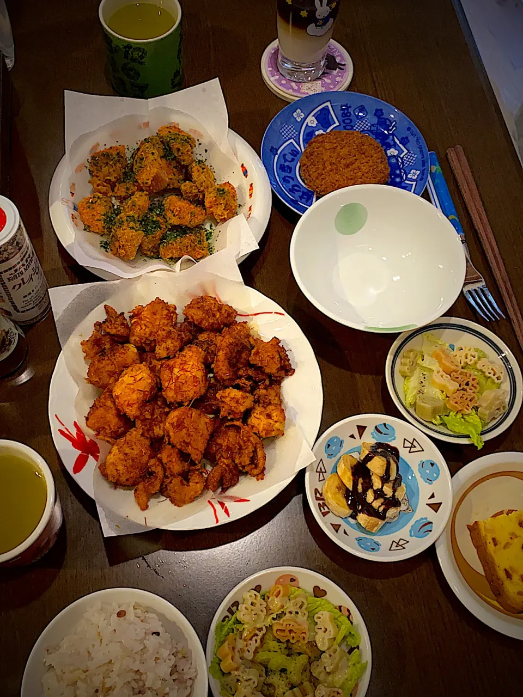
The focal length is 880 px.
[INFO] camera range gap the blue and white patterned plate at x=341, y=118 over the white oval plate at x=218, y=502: 195 mm
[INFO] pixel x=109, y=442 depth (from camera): 732 mm
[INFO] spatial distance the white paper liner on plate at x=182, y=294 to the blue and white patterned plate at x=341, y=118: 274 mm
